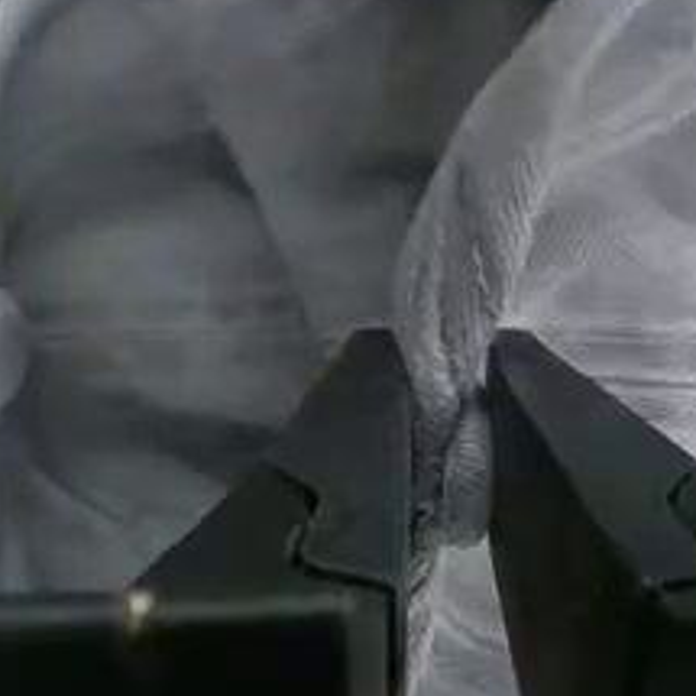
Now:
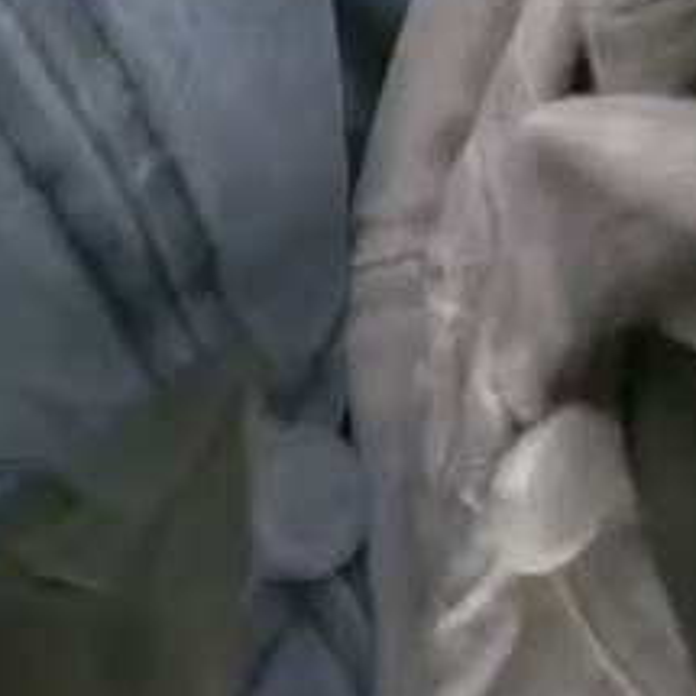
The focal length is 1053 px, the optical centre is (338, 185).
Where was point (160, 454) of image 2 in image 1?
on the gripper
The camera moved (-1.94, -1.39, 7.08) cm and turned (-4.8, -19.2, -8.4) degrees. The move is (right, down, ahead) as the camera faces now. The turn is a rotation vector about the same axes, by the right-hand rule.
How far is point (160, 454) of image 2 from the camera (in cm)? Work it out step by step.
Match in image 1: it moves with the camera, so can't triangulate
Depth ~ 7.7 cm
